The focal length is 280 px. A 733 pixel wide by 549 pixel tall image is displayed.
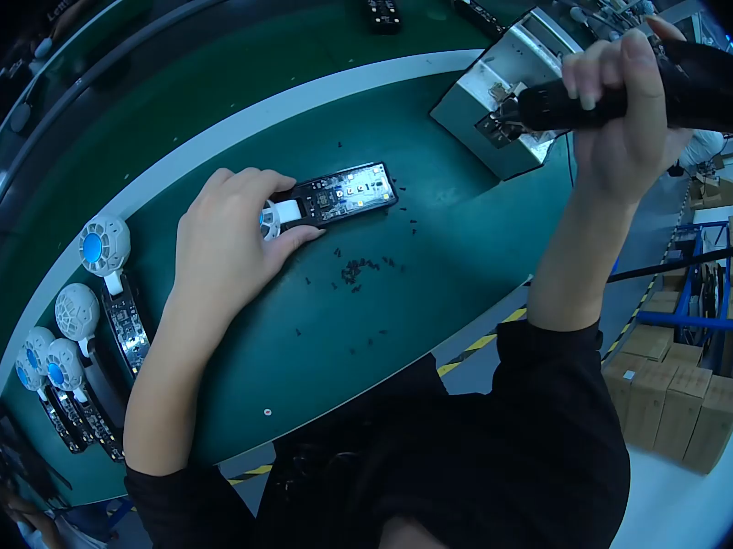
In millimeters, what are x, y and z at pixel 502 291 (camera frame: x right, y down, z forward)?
(165, 19, 312)

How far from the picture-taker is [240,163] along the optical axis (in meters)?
0.262

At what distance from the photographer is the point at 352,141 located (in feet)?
0.908

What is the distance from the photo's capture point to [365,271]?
0.282 metres

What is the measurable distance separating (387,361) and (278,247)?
16.3 centimetres

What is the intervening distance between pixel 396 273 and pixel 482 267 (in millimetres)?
104

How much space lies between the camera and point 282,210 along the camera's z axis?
23.7 centimetres

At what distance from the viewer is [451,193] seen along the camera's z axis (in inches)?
11.81

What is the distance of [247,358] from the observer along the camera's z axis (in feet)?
0.846

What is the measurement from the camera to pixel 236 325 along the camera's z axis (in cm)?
25.7

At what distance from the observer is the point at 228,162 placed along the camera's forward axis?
258 mm

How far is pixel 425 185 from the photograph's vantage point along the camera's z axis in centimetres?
29.3

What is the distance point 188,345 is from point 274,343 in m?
0.112

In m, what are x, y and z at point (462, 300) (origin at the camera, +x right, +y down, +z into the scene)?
(0.107, 0.029, 0.301)

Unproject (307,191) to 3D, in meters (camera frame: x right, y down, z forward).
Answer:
(-0.054, -0.076, 0.244)
